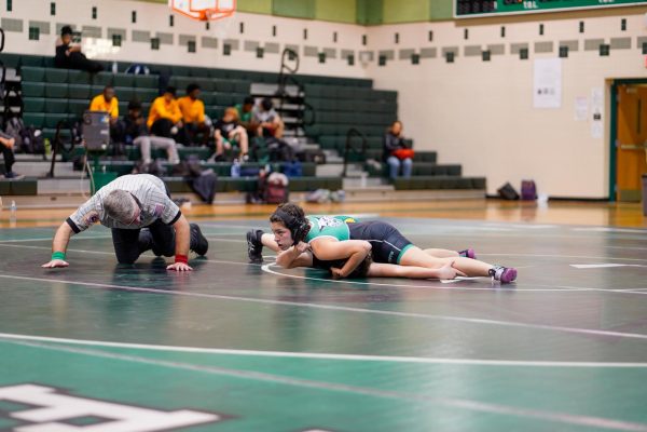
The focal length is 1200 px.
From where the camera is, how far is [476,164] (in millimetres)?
29750

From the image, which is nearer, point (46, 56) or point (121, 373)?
point (121, 373)

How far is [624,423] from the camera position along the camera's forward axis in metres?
4.62

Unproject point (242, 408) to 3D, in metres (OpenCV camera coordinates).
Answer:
(-0.33, 0.79, 4.88)

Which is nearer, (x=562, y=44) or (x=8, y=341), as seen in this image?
(x=8, y=341)

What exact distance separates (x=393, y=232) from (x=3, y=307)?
3.25 metres

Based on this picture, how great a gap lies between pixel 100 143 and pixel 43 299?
42.6 feet

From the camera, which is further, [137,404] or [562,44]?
[562,44]

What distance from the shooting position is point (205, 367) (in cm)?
577

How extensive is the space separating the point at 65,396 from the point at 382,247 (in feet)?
16.5

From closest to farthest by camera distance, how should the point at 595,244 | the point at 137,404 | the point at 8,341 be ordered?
the point at 137,404 < the point at 8,341 < the point at 595,244

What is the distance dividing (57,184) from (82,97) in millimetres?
2973

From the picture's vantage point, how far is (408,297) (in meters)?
8.63

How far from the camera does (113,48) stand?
25938 millimetres

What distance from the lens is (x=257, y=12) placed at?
28812mm

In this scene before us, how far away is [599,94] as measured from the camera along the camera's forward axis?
27422 millimetres

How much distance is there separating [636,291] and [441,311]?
2152 millimetres

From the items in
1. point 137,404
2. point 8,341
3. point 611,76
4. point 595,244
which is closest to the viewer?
point 137,404

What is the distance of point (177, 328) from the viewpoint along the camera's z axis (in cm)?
704

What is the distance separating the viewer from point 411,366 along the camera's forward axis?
584 centimetres

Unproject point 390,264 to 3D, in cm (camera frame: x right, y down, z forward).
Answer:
(56, 40, 990)

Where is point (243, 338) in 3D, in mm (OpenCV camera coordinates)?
(-449, 684, 6680)

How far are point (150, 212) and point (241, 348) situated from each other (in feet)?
12.8
